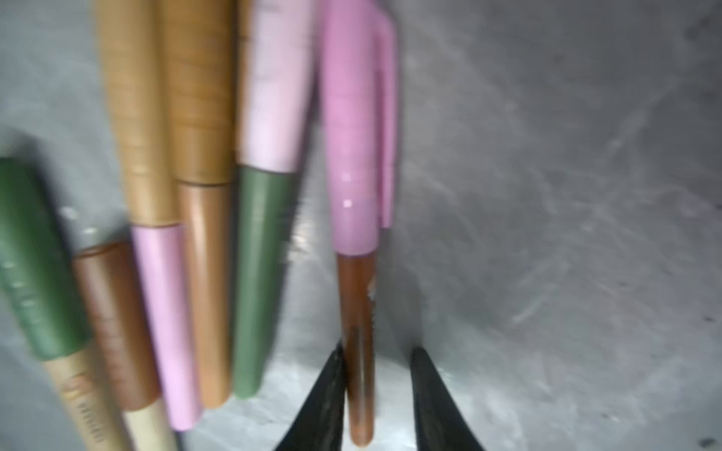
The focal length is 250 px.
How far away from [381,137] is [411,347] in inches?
2.80

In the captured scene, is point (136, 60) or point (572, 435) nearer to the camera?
point (136, 60)

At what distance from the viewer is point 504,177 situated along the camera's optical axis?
75 mm

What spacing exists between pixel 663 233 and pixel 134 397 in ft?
0.596

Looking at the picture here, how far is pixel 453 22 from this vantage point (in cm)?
6.2

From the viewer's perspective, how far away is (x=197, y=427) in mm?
106

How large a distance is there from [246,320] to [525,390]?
0.356 ft

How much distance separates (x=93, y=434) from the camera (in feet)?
0.304

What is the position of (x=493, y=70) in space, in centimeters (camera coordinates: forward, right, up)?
(6.6, 3.0, 3.6)

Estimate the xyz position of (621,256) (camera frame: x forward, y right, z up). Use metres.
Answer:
(0.083, 0.080, -0.012)

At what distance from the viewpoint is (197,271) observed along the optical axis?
0.235ft

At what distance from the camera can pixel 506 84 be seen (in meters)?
0.067

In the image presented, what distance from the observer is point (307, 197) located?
0.076 metres

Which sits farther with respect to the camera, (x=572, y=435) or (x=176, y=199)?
(x=572, y=435)

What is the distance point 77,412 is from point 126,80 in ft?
0.357

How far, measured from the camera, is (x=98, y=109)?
0.222 ft

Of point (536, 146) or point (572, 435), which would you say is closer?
point (536, 146)
